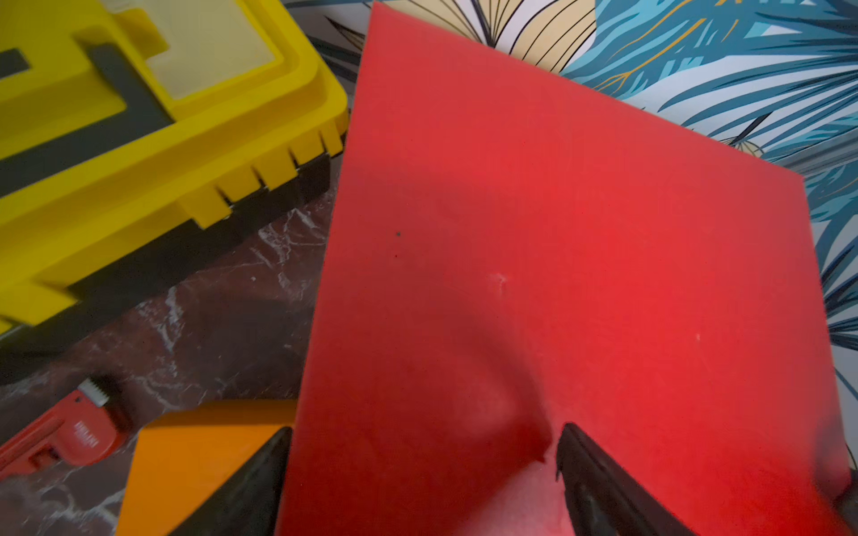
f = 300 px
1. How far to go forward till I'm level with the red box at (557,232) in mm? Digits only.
56
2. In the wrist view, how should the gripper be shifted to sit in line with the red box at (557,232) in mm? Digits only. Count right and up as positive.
[54, 44]
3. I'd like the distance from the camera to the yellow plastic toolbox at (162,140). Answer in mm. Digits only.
173
